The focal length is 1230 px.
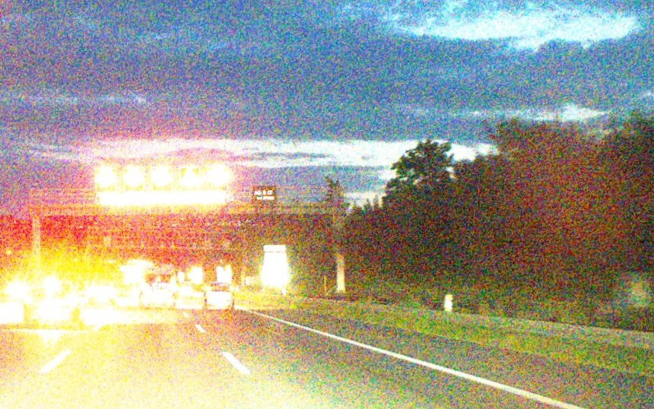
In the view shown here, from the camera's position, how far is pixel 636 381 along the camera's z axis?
21.0 m

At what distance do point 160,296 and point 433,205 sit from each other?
15.7 meters

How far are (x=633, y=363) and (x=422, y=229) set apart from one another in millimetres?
38602

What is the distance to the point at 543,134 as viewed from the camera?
2011 inches

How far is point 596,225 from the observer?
40.0 m

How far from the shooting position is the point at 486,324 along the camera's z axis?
1428 inches

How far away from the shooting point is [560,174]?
1647 inches

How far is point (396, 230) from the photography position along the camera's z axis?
219ft

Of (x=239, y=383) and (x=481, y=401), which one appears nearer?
(x=481, y=401)

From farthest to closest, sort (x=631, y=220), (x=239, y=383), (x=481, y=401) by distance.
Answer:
1. (x=631, y=220)
2. (x=239, y=383)
3. (x=481, y=401)

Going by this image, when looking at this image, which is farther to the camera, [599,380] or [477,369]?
[477,369]

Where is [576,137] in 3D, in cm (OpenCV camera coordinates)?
(972, -247, 5013)

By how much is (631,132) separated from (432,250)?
2300cm

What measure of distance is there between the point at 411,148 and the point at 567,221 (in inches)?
1276

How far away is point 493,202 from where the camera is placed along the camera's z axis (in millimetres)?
48936

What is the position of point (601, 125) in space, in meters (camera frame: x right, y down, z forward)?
(8.96, -2.45, 41.93)

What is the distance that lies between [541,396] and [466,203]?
3585cm

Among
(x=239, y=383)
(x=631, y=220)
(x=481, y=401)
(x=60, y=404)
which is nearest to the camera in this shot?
(x=60, y=404)

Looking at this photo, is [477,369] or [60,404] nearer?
[60,404]

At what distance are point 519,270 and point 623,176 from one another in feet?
35.4

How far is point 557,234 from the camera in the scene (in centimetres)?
4295

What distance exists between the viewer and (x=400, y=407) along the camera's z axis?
50.2ft

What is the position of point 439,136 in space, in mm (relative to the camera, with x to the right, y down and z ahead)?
(6632, -3850, 75148)
